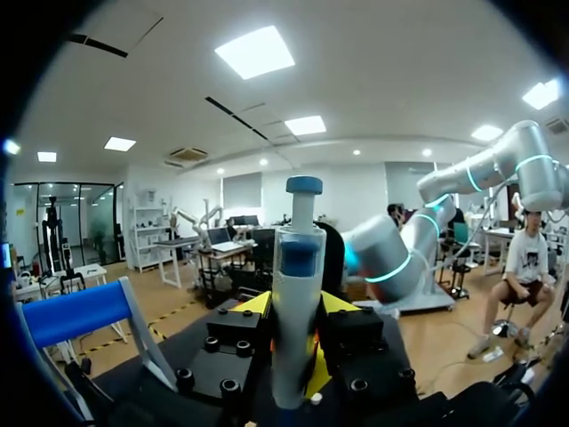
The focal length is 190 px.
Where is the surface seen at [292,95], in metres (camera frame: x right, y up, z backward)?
(-0.019, 1.611, -2.010)

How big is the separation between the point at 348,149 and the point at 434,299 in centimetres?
343.2

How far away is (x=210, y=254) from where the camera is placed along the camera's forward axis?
1907 millimetres

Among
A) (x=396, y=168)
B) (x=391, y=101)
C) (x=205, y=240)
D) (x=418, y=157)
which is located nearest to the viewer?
(x=391, y=101)

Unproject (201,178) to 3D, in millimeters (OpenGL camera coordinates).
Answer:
(-3056, 1463, -5620)

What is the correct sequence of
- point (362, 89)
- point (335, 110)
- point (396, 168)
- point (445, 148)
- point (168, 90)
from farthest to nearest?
point (396, 168) → point (445, 148) → point (335, 110) → point (362, 89) → point (168, 90)

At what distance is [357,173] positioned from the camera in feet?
16.216

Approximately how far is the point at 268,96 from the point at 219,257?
2012mm

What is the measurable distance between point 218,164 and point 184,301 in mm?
3400

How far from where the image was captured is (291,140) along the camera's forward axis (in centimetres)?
361.4

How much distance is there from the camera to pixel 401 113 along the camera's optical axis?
2.205 meters

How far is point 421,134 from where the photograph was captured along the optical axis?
279.6cm

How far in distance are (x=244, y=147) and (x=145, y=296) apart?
3493 mm

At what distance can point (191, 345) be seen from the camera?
412 mm

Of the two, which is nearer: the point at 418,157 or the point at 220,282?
the point at 220,282

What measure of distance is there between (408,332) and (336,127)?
3.224 m

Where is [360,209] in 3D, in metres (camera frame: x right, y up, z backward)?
(1.833, 0.354, -4.947)

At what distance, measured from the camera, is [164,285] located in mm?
2630

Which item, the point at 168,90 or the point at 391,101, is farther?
the point at 391,101

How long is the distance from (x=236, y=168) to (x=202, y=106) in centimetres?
324.7

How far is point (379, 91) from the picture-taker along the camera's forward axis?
176.2 cm

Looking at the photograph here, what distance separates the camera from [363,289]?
208.0 cm

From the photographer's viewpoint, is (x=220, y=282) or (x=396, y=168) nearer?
(x=220, y=282)
